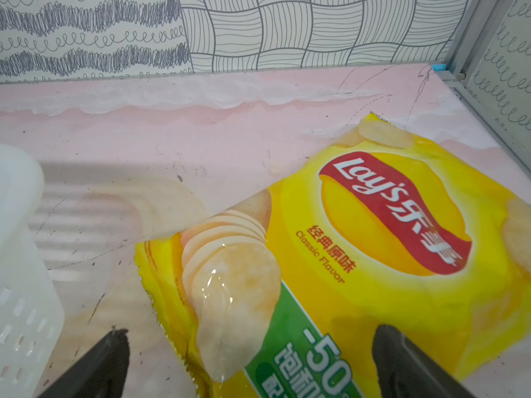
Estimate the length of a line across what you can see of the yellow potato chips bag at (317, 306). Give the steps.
Physical size ≈ 18.8 cm
Opposite edges: (193, 377), (515, 196)
Size in pixels = √((515 - 193)² + (377 - 196)²) = 369 px
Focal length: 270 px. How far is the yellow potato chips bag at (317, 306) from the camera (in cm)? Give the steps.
Depth = focal length × physical size / size in pixels = 270 × 18.8 / 369 = 13.8 cm
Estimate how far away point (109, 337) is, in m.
0.08
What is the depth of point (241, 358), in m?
0.11
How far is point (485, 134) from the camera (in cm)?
26.8
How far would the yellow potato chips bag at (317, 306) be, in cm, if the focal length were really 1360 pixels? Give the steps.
Depth = focal length × physical size / size in pixels = 1360 × 18.8 / 369 = 69.3 cm
